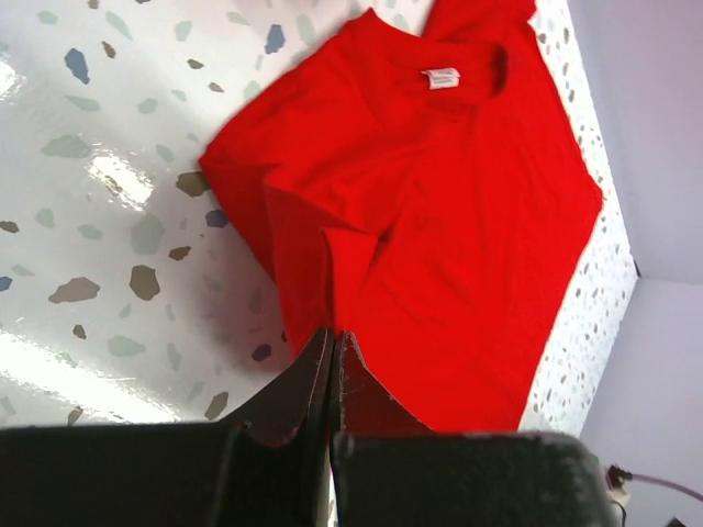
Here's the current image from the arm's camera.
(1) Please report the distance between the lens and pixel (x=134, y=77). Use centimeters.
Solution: 22.7 centimeters or so.
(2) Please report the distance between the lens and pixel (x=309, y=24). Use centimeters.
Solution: 29.4 centimeters or so.
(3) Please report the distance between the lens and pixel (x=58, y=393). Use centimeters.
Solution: 22.2 centimeters or so.
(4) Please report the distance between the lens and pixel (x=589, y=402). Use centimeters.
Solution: 81.0 centimeters or so.
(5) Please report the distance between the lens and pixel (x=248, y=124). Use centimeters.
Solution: 27.0 centimeters or so.
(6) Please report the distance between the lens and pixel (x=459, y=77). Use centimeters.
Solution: 38.8 centimeters or so.
